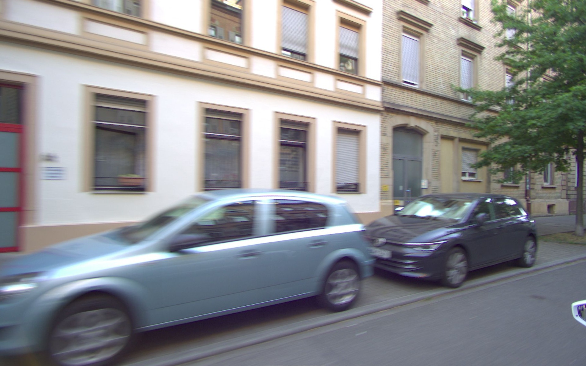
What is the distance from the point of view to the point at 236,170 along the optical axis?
8573 millimetres

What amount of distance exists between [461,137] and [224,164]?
10.6 m

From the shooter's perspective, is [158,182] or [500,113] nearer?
[158,182]

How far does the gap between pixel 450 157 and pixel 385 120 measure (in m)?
4.33

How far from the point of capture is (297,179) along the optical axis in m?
9.94

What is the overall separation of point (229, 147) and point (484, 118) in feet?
34.5

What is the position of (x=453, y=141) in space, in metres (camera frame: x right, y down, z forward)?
(6.91, -1.82, 13.08)

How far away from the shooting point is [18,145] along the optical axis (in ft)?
19.5

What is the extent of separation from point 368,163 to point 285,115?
354 centimetres

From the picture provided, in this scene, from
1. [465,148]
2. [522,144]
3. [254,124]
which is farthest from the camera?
[465,148]

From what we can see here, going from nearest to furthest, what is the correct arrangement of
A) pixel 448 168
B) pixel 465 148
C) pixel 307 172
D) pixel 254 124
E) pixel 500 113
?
pixel 254 124, pixel 307 172, pixel 500 113, pixel 448 168, pixel 465 148

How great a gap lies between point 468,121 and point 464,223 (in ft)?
33.3

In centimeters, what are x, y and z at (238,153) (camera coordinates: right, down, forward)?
(-156, -84, 830)

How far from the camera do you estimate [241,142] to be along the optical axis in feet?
26.9

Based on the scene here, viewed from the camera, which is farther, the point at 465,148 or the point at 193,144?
the point at 465,148

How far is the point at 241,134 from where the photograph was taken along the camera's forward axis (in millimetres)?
8204

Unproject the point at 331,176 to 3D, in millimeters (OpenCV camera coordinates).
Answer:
(1191, -268, 9729)

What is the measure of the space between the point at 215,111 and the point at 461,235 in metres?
6.33

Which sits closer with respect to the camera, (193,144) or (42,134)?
(42,134)

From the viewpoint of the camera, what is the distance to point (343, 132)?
10168 mm

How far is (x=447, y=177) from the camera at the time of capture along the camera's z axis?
1313 cm

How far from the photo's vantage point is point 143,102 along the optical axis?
23.2 ft

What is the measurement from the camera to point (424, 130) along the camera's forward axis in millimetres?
12145
